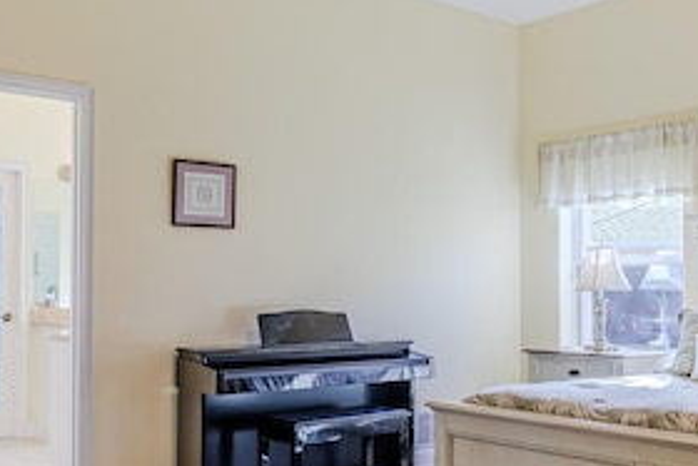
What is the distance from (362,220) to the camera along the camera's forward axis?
5175 mm

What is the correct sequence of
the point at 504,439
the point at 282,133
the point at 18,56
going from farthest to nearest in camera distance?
the point at 282,133, the point at 18,56, the point at 504,439

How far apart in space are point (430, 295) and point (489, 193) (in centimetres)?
86

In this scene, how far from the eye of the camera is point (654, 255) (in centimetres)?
522

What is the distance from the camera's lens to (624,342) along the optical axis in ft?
17.5

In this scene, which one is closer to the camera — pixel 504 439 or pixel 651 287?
pixel 504 439

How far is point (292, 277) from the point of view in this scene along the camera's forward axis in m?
4.83

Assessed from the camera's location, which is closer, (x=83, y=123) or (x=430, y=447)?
(x=83, y=123)

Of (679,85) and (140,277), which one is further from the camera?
(679,85)

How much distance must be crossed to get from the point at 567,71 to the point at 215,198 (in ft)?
8.41

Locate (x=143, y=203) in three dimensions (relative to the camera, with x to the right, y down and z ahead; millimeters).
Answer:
(-980, -129, 4347)

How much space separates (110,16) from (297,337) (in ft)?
5.76

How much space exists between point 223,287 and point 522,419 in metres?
1.96

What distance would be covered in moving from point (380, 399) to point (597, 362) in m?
1.26

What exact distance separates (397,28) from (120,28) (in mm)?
1765

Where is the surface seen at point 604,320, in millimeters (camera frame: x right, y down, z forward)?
(1597, 544, 5335)

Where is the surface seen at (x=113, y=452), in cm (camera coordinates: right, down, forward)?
(-112, 105, 416)

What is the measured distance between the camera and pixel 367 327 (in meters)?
5.13

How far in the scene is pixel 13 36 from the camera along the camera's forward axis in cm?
406

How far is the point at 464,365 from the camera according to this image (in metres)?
5.59

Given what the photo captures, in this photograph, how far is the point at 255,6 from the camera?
4.85 meters

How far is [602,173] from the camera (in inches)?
213

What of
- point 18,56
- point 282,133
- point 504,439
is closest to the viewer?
point 504,439
